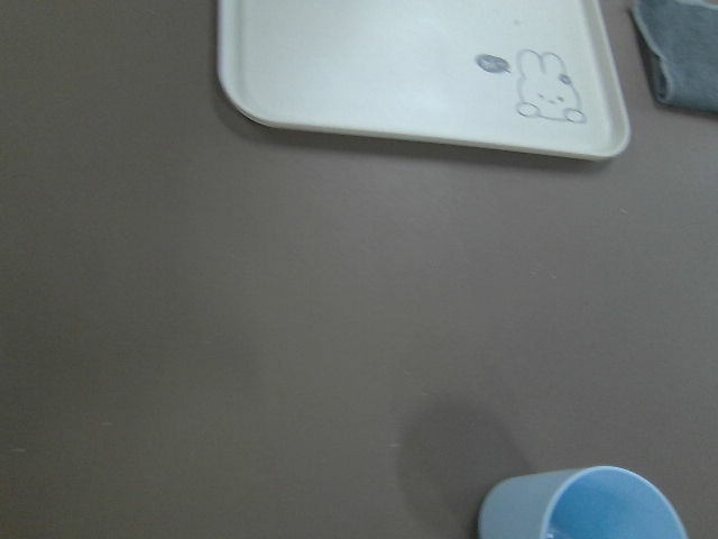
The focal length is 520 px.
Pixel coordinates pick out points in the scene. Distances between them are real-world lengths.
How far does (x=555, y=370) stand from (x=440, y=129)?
0.18 meters

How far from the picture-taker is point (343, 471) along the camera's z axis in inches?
11.46

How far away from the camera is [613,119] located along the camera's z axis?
41.4 centimetres

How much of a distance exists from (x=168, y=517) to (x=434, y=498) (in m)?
0.14

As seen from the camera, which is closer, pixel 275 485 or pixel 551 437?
pixel 275 485

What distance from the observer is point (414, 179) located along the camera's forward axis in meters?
0.36

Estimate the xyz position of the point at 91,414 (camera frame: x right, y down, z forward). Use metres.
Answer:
(-0.139, 0.074, 0.269)

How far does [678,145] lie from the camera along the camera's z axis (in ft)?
1.41

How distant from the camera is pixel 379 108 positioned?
0.37 metres

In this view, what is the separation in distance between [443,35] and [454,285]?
20.0cm

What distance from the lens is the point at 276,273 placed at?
0.32 metres

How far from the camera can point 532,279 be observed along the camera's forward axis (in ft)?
1.17

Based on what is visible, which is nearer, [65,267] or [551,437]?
[65,267]

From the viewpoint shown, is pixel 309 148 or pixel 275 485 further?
pixel 309 148

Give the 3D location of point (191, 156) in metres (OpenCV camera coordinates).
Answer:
(-0.104, -0.072, 0.324)

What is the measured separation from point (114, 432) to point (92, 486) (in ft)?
0.09

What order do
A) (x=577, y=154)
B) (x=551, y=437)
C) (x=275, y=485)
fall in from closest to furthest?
1. (x=275, y=485)
2. (x=551, y=437)
3. (x=577, y=154)

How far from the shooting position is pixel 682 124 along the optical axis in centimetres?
43.8

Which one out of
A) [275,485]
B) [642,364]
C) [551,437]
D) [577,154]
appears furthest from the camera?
[577,154]

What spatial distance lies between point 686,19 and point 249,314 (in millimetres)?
470

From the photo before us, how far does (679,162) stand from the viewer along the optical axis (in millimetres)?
424

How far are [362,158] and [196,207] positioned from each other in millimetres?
114

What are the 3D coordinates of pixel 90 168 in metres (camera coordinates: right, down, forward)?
(-0.158, -0.061, 0.306)
